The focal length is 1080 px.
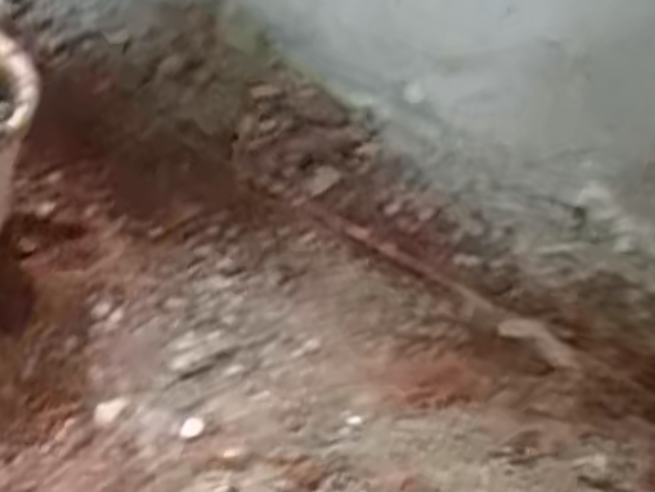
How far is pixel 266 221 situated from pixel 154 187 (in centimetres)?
14.1

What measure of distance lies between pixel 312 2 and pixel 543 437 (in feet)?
1.68

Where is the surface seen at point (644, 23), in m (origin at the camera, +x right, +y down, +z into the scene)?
(0.259, -0.182, 0.902)

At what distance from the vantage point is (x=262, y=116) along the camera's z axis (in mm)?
1177

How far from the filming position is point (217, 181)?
3.713ft

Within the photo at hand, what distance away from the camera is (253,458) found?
2.860ft

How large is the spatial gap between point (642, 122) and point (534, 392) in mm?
254

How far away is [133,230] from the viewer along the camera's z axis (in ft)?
3.52

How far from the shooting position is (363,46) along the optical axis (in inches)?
44.37

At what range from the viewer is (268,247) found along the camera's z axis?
1.08 m

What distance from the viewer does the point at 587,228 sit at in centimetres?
102.8

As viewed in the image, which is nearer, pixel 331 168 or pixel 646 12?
pixel 646 12

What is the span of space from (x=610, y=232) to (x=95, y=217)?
1.641 ft

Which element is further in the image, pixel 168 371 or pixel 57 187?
pixel 57 187

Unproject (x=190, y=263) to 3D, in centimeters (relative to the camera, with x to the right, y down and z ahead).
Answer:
(-13.5, 1.7, 105.6)

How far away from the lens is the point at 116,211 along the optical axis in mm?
1103

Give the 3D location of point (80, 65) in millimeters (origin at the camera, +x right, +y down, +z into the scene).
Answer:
(-295, -216, 1280)

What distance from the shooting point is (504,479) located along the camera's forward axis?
85.9 cm

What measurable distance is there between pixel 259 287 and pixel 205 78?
303 millimetres

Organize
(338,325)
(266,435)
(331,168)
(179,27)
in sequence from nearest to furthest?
(266,435) → (338,325) → (331,168) → (179,27)

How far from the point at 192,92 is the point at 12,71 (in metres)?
0.30

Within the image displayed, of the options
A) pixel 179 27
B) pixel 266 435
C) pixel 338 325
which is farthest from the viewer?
pixel 179 27

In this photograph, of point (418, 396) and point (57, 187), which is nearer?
point (418, 396)
